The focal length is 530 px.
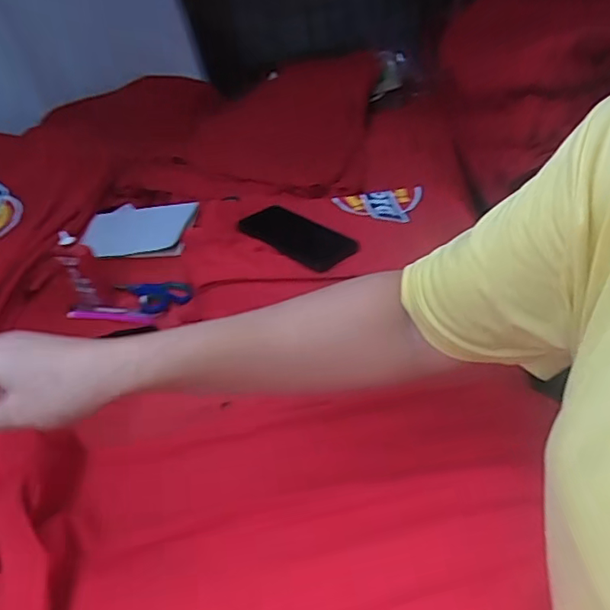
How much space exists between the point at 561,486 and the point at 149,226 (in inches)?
34.54

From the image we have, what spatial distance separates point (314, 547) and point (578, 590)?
0.20 meters

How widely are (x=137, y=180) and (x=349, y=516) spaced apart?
33.01 inches

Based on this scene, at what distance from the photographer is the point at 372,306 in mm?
373

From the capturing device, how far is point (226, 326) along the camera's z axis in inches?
14.06

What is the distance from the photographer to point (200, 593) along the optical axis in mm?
393

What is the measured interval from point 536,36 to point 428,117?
282 millimetres

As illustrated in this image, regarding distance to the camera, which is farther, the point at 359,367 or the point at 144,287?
the point at 144,287

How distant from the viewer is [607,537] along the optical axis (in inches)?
9.00

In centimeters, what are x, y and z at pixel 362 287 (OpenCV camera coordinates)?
(4.2, -1.3, 38.5)

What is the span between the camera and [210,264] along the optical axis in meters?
0.67

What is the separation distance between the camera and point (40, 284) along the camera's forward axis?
79.4 centimetres

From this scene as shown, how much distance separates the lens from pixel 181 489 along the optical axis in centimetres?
45.9

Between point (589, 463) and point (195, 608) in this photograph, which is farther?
point (195, 608)

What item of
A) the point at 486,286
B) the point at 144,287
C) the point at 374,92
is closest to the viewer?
the point at 486,286

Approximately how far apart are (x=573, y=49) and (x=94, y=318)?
73.7cm

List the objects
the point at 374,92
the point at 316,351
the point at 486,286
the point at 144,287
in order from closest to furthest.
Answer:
the point at 486,286
the point at 316,351
the point at 144,287
the point at 374,92

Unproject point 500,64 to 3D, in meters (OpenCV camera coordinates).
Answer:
(0.421, -0.518, 1.136)

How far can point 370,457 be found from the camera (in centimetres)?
45.8

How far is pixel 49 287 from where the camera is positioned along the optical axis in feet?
2.59

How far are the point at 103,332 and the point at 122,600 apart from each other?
401mm

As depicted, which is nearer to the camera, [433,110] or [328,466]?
[328,466]

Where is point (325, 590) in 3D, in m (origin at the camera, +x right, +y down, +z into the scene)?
(0.015, 0.207, 0.382)
